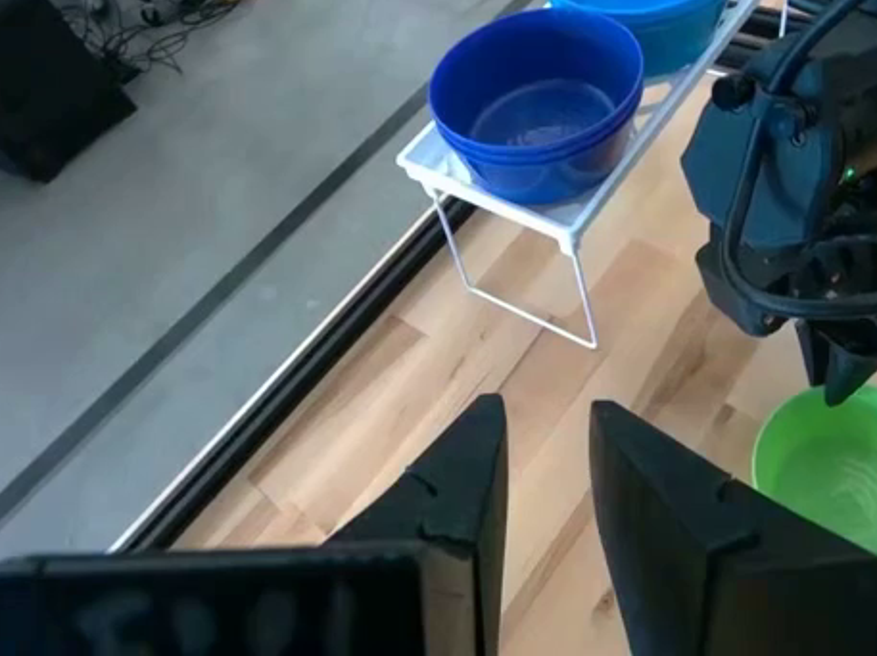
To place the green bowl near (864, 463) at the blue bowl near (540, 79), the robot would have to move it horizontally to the left in the image.
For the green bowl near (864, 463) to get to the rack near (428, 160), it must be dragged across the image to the left.
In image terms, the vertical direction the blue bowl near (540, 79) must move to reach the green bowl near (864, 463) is down.
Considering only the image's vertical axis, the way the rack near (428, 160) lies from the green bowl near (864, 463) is up.
